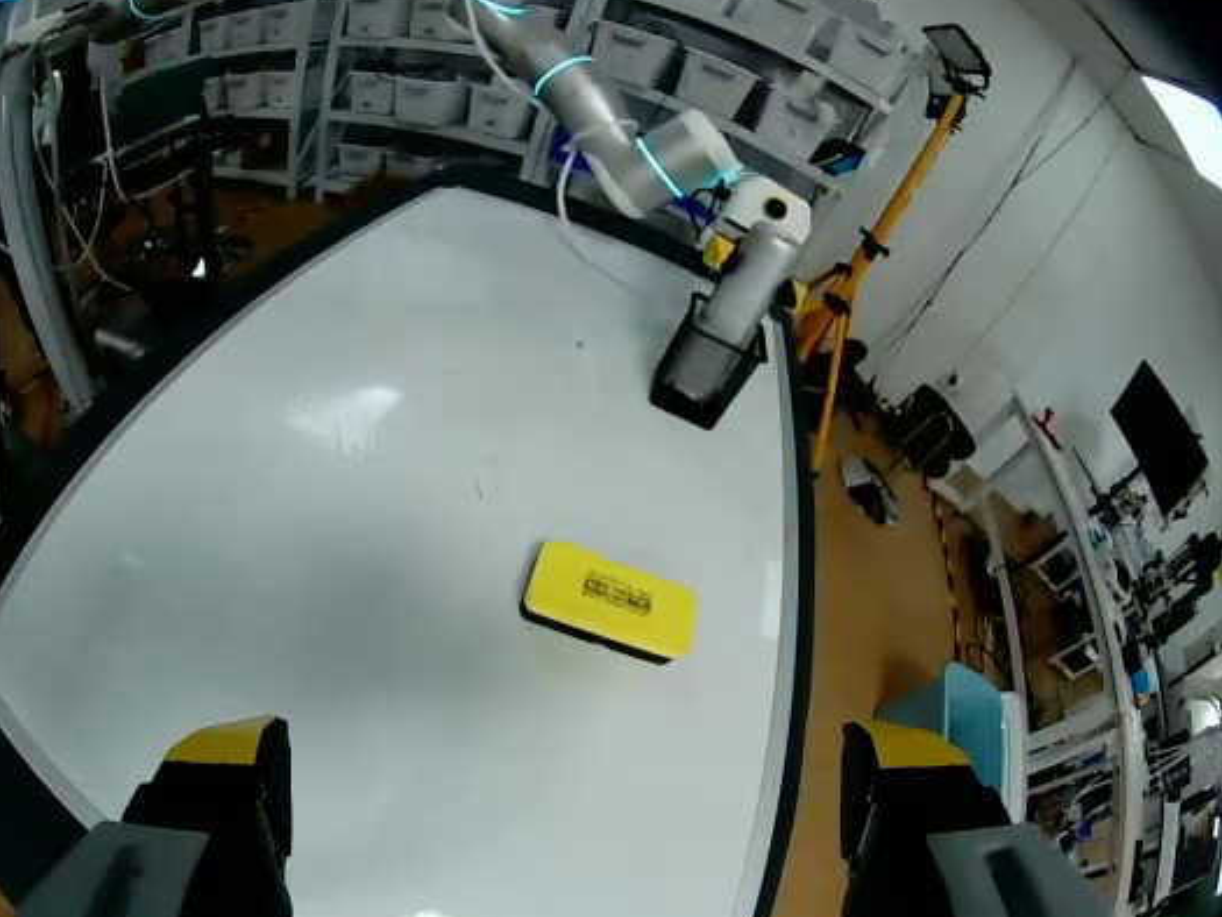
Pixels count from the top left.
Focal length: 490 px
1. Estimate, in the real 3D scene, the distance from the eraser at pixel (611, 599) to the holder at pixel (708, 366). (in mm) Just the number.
242
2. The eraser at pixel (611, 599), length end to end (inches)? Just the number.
4.5
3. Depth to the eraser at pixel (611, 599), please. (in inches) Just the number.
11.9
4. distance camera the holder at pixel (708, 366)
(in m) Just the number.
0.418
